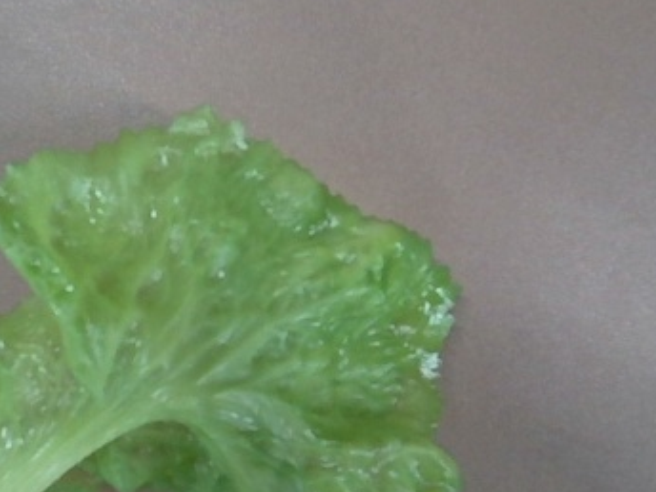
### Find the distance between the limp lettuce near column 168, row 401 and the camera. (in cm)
That's 13.9cm.

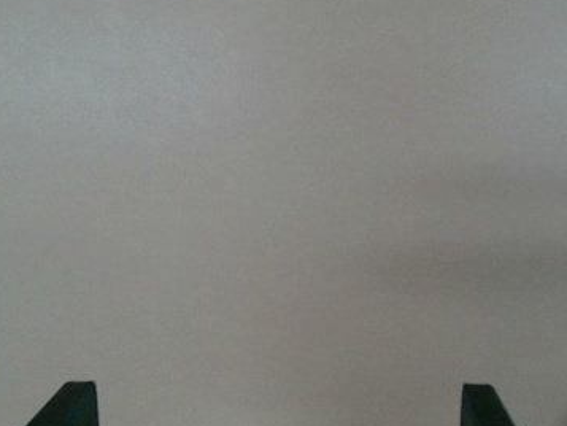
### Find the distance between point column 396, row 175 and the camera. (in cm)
That's 62.8cm.

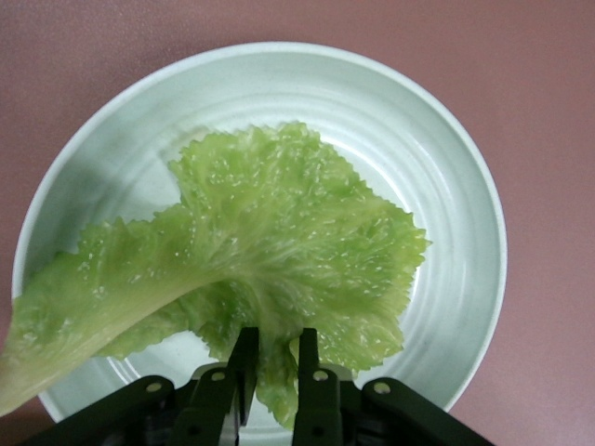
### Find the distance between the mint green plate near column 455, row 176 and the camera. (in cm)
That's 15.6cm.

